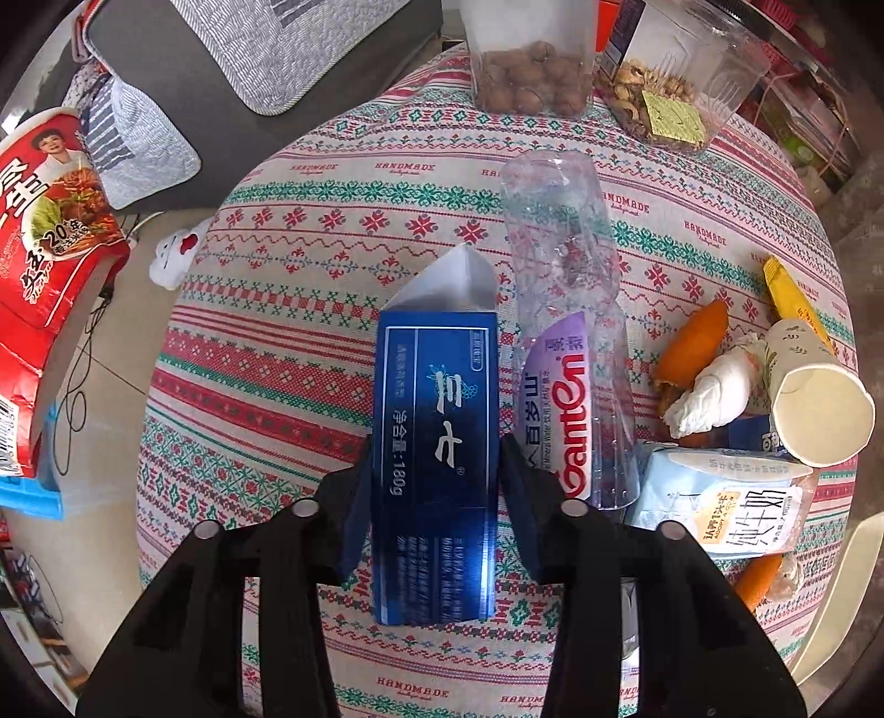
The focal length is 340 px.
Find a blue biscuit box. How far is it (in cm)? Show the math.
Pixel: (434, 439)
Opposite edges: (373, 467), (496, 468)
Apparent size = √((496 - 373)² + (468 - 467)²) = 123 px
Physical size ≈ 3.8 cm
Distance = focal length × physical size / apparent size = 340 × 3.8 / 123 = 10.5 cm
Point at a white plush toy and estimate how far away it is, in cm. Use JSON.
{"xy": [176, 253], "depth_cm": 44.3}
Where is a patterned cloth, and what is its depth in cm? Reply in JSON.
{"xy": [259, 402], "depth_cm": 16.4}
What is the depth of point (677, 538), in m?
0.060
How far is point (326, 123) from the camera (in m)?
0.233
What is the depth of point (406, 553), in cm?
9.4
